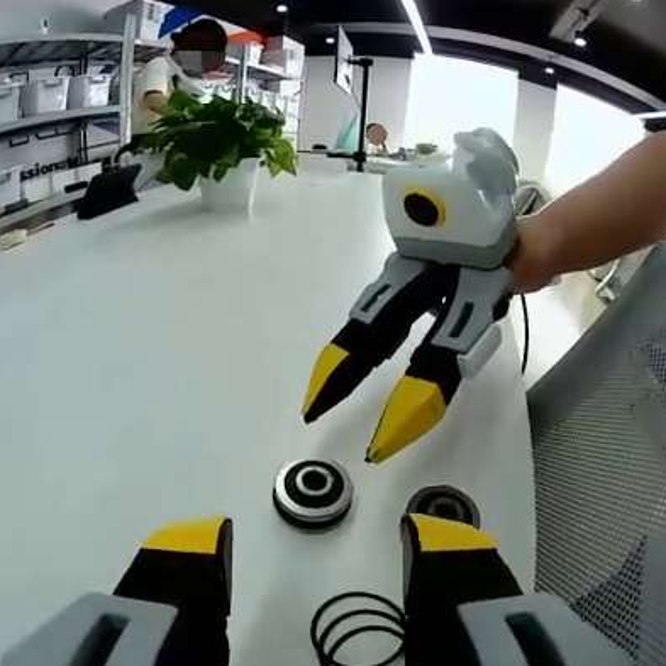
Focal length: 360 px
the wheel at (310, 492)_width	4.1 centimeters
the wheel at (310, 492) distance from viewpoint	17.4 centimeters
